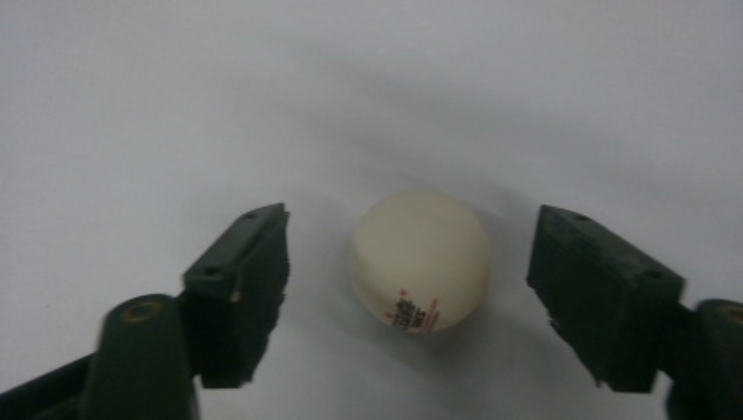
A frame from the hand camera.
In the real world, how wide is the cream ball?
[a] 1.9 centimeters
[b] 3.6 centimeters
[b] 3.6 centimeters
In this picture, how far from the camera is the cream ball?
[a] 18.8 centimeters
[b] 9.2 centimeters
[b] 9.2 centimeters
